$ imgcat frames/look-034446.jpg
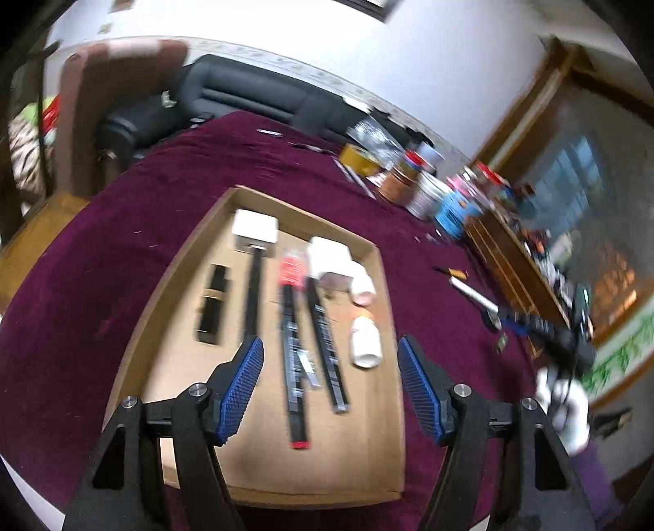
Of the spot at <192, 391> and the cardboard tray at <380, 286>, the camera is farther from the cardboard tray at <380, 286>.
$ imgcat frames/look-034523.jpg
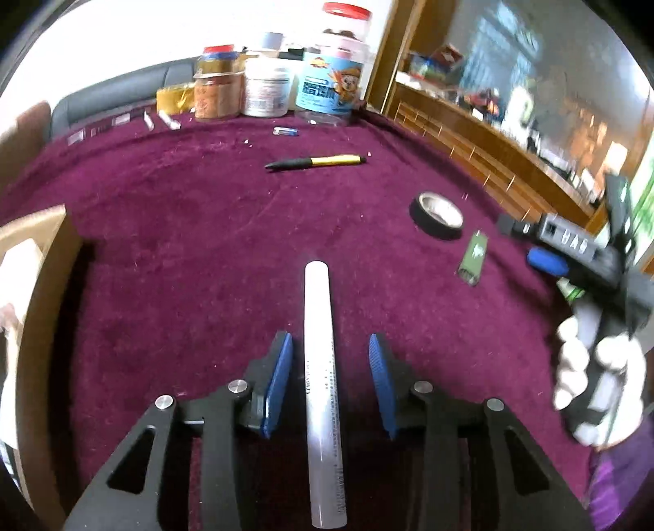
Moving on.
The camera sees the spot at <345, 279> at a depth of 6 in.
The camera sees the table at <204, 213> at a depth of 7 in.
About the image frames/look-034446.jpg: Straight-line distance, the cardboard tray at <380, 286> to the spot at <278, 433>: 8 in.
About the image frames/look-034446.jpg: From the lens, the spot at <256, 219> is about 11 in away.
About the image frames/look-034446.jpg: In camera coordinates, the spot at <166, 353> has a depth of 6 in.
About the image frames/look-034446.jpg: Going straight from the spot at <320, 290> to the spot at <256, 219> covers 4 in.
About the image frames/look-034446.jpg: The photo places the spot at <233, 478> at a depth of 5 in.
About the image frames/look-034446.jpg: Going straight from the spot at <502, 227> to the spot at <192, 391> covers 59 in.
